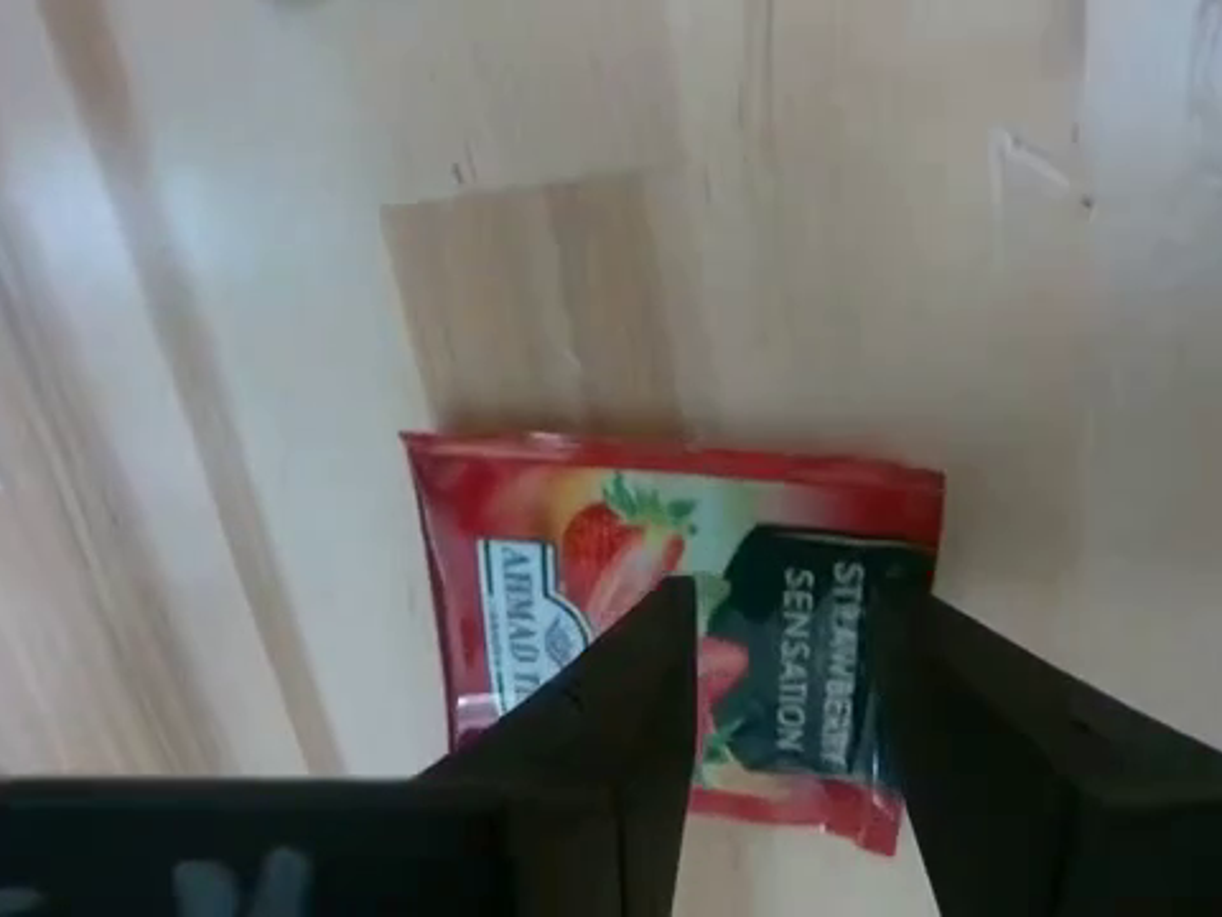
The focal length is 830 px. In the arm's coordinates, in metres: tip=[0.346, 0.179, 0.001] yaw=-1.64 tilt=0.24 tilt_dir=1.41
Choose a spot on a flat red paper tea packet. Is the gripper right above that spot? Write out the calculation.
Flat red paper tea packet: at (604, 556)
Spot straight below the gripper: (780, 607)
Offset right in the image ≈ -0.023 m
Offset up in the image ≈ 0.005 m
Image right, in the arm's axes = (cos(yaw), sin(yaw)) = (cos(-1.64), sin(-1.64)) = (-0.069, -0.998)
Image up, in the arm's axes = (-sin(yaw), cos(yaw)) = (0.998, -0.069)
Move = offset right · image right + offset up · image up = -0.023 · (-0.069, -0.998) + 0.005 · (0.998, -0.069) = (0.007, 0.023) m
Goal = tip + move = (0.346, 0.179) + (0.007, 0.023) = (0.353, 0.202) m
Length of the move = √(0.007² + 0.023²) = 0.024 m
Lined up (within 0.02 m)? 0.024 ≥ 0.02, so no
